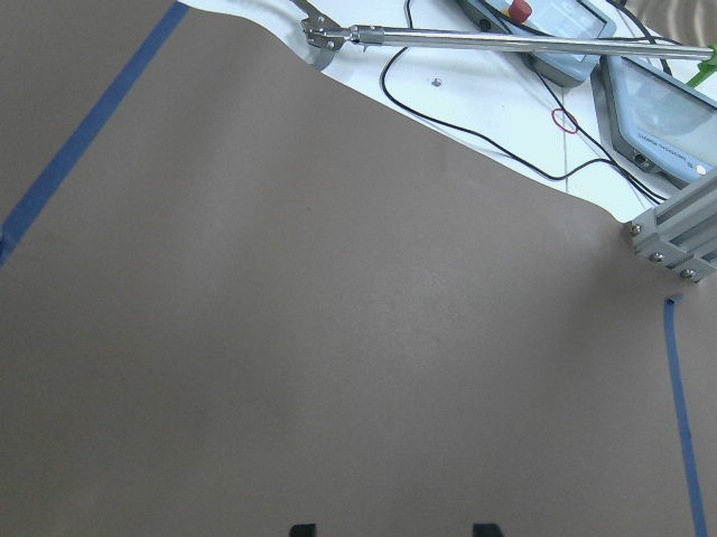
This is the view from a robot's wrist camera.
Say the depth of the spot at pixel x=402, y=172. Answer in centimetres.
Answer:
34.5 centimeters
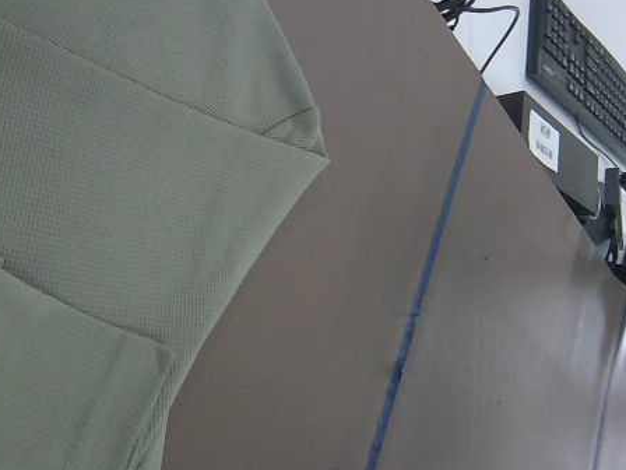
Say the depth of the spot at pixel x=411, y=39. Answer in centimetres.
Answer:
49.1 centimeters
